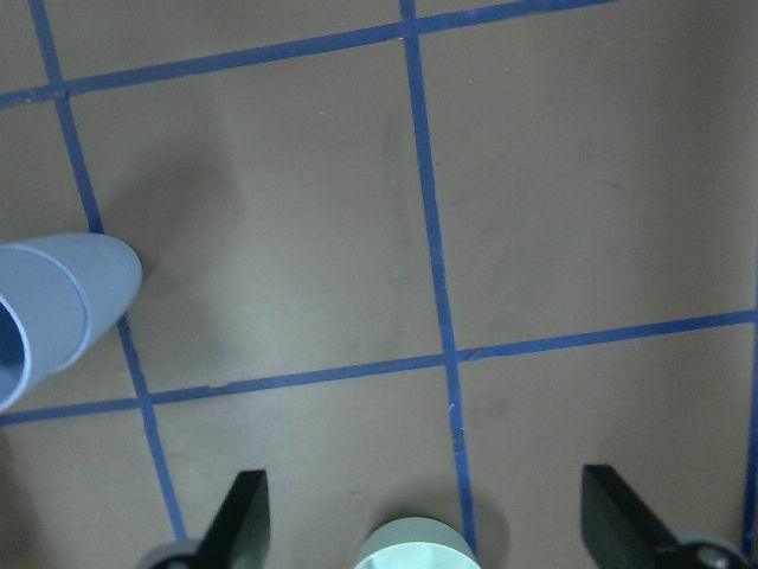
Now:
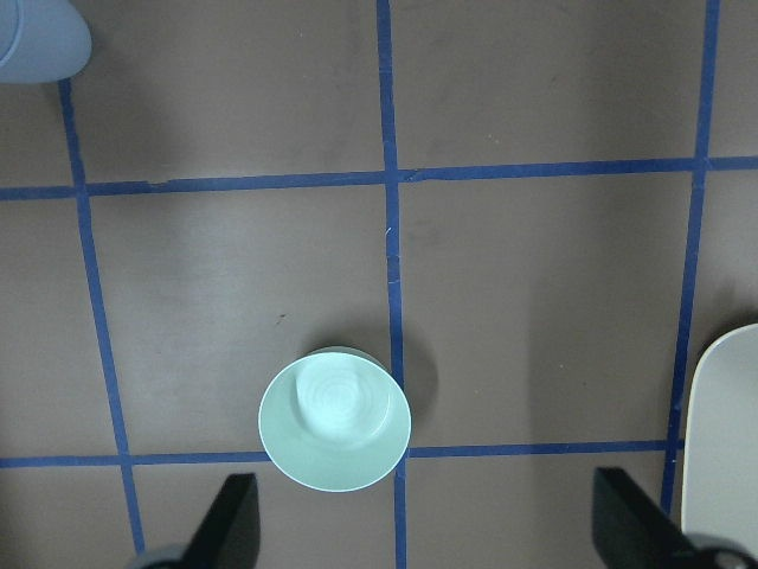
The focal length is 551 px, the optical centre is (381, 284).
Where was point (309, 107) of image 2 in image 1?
[363, 303]
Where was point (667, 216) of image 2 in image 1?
[729, 366]
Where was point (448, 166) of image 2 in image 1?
[506, 343]
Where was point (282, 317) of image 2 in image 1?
[353, 494]
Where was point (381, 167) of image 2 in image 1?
[440, 350]
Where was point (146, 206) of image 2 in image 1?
[209, 408]
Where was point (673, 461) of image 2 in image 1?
out of view
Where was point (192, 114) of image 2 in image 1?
[247, 321]
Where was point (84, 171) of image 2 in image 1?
[146, 383]
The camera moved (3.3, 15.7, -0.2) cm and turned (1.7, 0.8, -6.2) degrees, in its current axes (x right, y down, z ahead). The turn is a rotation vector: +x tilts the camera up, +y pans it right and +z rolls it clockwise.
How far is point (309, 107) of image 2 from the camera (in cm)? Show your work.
Match in image 1: (363, 303)
Lens distortion: small
Without the rotation = (363, 303) rotated by (-1.7, -0.8, 6.2) degrees = (352, 317)
Parallax in y = 317 − 107 = 210 px
Pixels from centre = 317 − 284 = 33 px
Depth = (focal length × move down − pixels from centre × move ahead) / parallax = (551 × 15.7 − 33 × (-0.2)) / 210 = (8650.7 − (-6.6)) / 210 = 8657.3 / 210 = 41.2 cm
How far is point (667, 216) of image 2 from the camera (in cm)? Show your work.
Match in image 1: (729, 366)
Lens distortion: small
Without the rotation = (729, 366) rotated by (-1.7, -0.8, 6.2) degrees = (709, 419)
Parallax in y = 419 − 216 = 203 px
Pixels from centre = 419 − 284 = 135 px
Depth = (focal length × move down − pixels from centre × move ahead) / parallax = (551 × 15.7 − 135 × (-0.2)) / 203 = (8650.7 − (-27)) / 203 = 8677.7 / 203 = 42.7 cm
